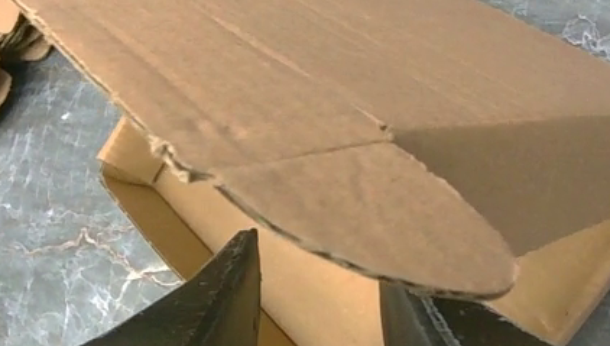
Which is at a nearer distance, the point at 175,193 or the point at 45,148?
the point at 175,193

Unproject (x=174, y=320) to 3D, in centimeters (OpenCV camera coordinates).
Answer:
(-1.9, 2.1, 9.2)

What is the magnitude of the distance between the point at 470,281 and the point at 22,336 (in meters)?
0.322

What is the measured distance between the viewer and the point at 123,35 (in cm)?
10.5

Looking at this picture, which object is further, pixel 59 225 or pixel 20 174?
pixel 20 174

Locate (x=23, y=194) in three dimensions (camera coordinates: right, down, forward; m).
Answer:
(-0.167, 0.013, 0.375)

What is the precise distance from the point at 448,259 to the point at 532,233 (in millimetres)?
70

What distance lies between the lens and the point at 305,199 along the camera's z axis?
0.078 meters

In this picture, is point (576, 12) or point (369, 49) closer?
point (369, 49)

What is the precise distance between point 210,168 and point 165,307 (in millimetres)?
33

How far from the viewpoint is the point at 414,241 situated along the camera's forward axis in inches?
3.10

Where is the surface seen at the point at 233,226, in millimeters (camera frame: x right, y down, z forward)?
(-32, 24, 279)

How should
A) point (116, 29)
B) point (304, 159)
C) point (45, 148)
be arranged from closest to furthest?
point (304, 159) → point (116, 29) → point (45, 148)

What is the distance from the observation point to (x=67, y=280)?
332 mm

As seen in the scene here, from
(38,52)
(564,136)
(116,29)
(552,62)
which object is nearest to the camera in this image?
(116,29)

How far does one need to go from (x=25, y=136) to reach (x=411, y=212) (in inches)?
14.24

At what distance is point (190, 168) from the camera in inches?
2.98

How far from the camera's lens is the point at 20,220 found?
0.369 meters

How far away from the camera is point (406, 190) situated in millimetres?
87

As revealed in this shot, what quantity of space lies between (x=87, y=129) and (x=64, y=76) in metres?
0.051

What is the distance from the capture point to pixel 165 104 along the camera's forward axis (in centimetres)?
8.7

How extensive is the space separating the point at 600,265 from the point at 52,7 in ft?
0.537

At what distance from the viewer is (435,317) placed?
9.1cm
